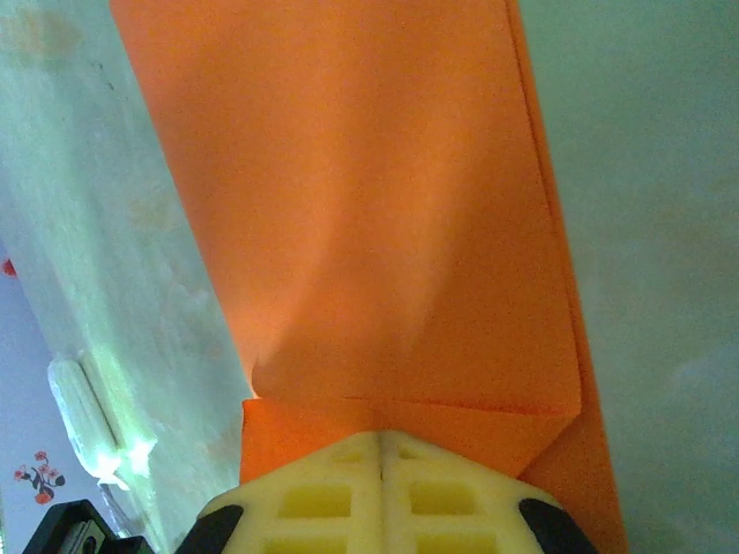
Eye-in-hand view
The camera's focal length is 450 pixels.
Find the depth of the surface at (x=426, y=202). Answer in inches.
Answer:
approximately 2.6 in
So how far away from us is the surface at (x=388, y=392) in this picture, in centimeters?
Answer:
approximately 8.8 cm
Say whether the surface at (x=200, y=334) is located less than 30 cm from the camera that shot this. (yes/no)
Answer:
yes
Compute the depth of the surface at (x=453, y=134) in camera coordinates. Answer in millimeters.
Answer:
approximately 60 mm
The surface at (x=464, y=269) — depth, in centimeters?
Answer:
approximately 6.6 cm
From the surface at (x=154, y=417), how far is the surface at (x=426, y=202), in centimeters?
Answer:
approximately 23.4 cm
